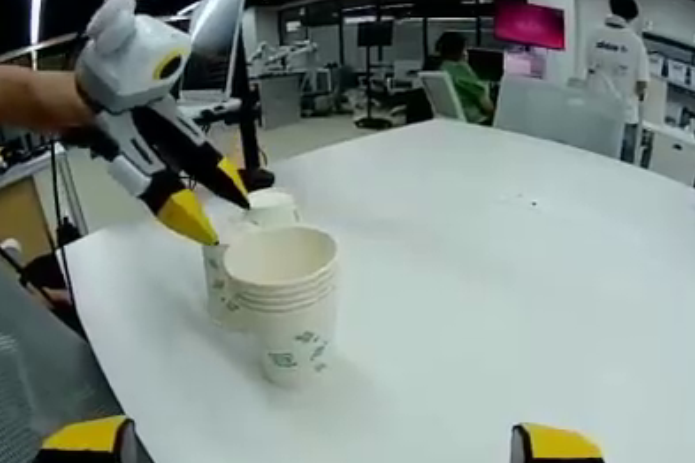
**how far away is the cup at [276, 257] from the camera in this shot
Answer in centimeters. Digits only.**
26.6

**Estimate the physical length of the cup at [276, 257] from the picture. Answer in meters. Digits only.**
0.114

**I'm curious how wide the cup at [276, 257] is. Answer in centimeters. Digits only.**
6.2

